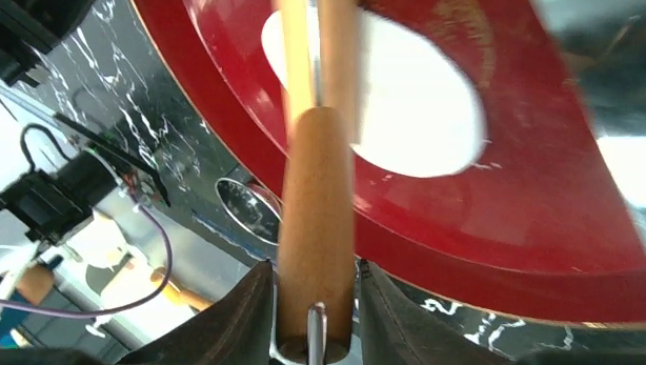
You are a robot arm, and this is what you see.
[INFO] lens-to-dough at (418, 101) distance: 206 millimetres
[INFO] measured distance the spot at (448, 155) to the spot at (309, 35): 89 millimetres
[INFO] the spot at (448, 155) distance from viewpoint: 218 millimetres
[INFO] the dough at (418, 101) → the spot at (488, 38) length: 45 millimetres
[INFO] camera distance the spot at (508, 213) minus the spot at (142, 356): 153 millimetres
[INFO] the spot at (433, 160) or the spot at (57, 121) farther away: The spot at (57, 121)
